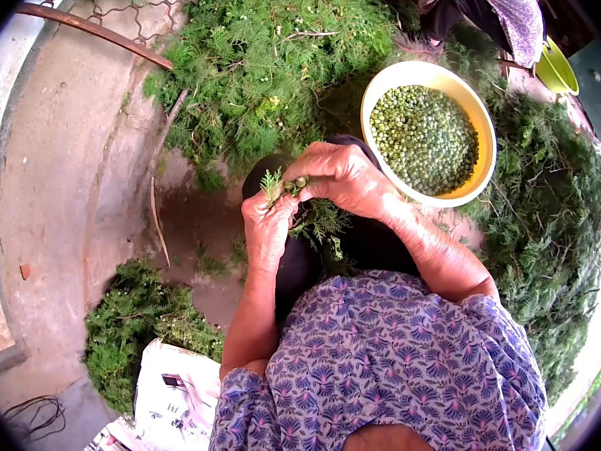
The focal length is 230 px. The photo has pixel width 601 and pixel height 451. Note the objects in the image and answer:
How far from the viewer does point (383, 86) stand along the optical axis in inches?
24.76

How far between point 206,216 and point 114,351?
2.603 ft

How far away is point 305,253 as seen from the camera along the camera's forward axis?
0.371 metres

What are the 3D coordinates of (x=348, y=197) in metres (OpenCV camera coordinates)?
(0.051, -0.029, 0.237)

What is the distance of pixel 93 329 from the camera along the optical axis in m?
0.668

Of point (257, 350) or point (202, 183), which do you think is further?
point (202, 183)

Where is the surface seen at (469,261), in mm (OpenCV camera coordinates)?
(221, 48, 239)

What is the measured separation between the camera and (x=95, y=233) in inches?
26.03

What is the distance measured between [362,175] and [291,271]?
7.64 inches

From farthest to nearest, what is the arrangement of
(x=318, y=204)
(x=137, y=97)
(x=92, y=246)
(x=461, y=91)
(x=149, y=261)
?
(x=149, y=261) → (x=92, y=246) → (x=137, y=97) → (x=461, y=91) → (x=318, y=204)

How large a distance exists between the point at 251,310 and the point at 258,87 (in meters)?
0.677

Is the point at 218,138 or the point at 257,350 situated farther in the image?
the point at 218,138

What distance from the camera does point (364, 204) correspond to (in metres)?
0.233

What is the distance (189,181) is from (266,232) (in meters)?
0.715

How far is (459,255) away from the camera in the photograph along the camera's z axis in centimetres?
24.1

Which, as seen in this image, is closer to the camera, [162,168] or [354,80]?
[354,80]

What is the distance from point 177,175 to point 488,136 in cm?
115.6

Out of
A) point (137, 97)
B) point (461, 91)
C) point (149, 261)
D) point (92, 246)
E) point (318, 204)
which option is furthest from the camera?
point (149, 261)

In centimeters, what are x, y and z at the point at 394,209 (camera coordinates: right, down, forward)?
(10.0, -1.7, 23.3)

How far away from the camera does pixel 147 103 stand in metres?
0.654

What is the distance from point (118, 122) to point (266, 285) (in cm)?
82.9

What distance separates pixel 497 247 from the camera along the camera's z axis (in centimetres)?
65.2

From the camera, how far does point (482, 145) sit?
55.0 centimetres
